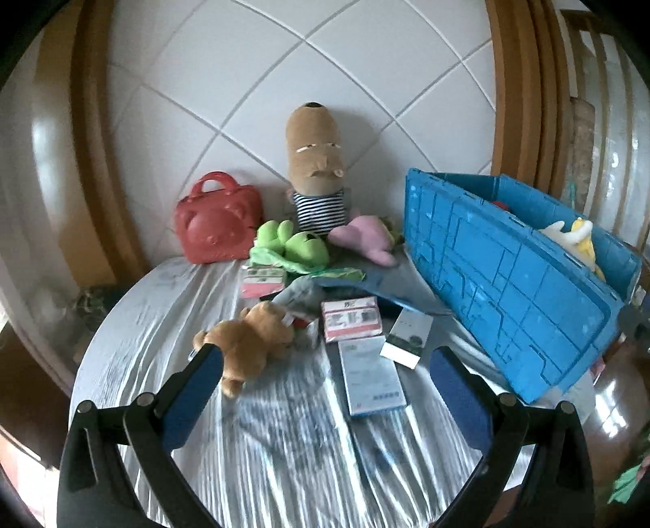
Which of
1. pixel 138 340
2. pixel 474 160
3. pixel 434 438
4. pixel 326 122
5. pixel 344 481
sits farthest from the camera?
pixel 474 160

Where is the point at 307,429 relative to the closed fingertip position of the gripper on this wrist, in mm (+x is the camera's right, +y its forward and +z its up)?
(-29, 227, -221)

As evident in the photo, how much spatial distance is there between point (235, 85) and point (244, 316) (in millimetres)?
705

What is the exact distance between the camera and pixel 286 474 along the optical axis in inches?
11.39

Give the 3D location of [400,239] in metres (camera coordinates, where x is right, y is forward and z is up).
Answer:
(0.246, 0.788, 0.113)

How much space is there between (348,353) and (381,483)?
25.8 cm

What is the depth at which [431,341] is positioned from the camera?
1.613 ft

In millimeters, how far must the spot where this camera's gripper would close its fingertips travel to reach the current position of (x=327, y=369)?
354

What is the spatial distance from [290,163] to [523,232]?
60.1 cm

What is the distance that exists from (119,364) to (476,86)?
4.870 feet

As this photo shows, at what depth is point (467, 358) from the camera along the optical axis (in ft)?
1.444

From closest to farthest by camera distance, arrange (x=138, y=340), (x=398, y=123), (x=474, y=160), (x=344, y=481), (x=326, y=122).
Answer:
(x=344, y=481)
(x=138, y=340)
(x=326, y=122)
(x=398, y=123)
(x=474, y=160)

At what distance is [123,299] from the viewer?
25.58 inches

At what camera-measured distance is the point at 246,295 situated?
0.633 metres

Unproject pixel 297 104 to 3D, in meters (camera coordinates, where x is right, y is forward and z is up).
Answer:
(-0.088, 0.665, 0.540)

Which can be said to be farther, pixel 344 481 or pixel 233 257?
pixel 233 257

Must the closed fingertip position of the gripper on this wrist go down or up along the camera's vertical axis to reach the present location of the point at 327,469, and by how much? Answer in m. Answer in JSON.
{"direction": "down", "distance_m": 0.261}

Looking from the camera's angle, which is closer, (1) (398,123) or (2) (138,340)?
(2) (138,340)

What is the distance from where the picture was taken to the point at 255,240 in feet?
2.325

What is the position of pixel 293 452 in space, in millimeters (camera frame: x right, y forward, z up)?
(-49, 321, -281)

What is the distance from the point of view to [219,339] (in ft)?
1.314

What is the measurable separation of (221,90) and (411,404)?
97.5 centimetres

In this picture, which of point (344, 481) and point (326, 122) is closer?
point (344, 481)

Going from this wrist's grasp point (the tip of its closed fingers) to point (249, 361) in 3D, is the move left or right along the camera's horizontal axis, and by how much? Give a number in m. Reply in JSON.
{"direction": "left", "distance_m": 0.130}

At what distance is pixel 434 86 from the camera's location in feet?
2.121

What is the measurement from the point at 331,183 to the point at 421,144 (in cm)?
41.7

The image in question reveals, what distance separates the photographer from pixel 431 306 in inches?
22.86
